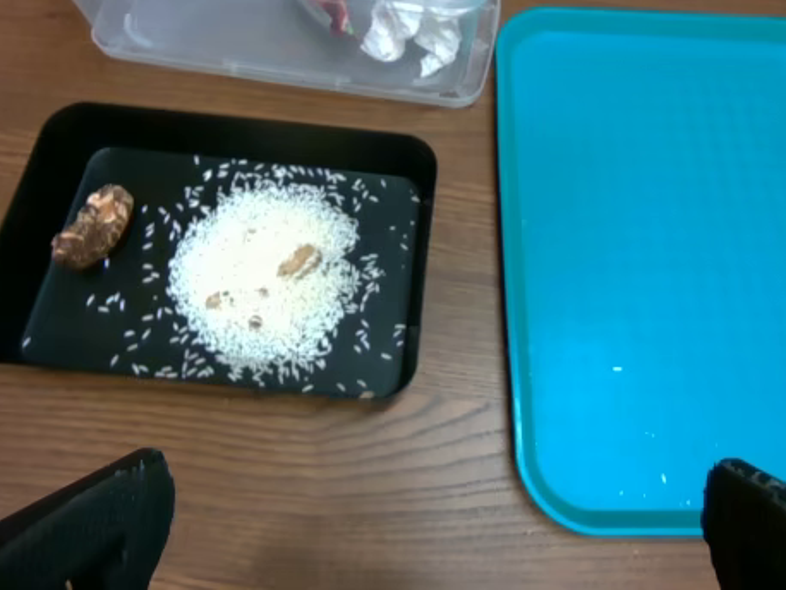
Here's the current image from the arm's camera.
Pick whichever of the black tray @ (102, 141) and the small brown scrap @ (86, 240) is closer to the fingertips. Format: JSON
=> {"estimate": "small brown scrap"}
